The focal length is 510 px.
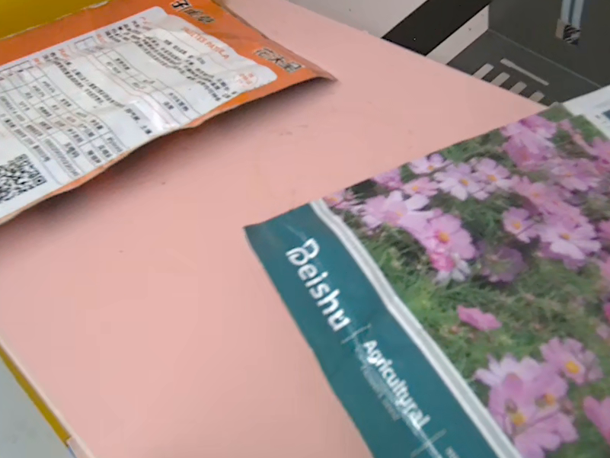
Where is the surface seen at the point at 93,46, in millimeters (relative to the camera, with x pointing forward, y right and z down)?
(231, -91, -74)

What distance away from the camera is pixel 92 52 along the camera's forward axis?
0.230 metres

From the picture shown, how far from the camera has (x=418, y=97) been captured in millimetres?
217

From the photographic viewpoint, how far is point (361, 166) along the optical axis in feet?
0.609

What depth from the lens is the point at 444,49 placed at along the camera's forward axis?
0.358 metres

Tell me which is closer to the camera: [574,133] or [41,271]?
[41,271]

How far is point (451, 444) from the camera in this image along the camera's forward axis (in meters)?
0.106

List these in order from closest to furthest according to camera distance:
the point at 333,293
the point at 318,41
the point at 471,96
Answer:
the point at 333,293 → the point at 471,96 → the point at 318,41

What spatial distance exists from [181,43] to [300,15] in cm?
6.9

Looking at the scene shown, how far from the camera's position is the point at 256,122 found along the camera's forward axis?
206 millimetres

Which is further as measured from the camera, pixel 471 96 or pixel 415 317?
pixel 471 96

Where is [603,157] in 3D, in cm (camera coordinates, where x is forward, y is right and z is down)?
(17.4, 10.3, -2.3)

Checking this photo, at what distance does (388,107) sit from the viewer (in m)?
0.212

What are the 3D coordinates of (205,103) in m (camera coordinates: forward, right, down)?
(0.203, -0.038, -0.045)

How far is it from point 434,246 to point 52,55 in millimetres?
178

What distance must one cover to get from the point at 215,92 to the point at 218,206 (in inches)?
2.22

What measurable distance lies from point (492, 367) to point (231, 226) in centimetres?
8.8

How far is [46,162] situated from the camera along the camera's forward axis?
179mm

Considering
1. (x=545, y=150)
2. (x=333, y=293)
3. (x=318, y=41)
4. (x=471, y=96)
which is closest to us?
(x=333, y=293)

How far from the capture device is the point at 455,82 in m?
0.226

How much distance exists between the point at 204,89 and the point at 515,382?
0.503 feet

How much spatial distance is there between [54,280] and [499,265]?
12.6 centimetres

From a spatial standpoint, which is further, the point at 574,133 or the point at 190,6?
the point at 190,6
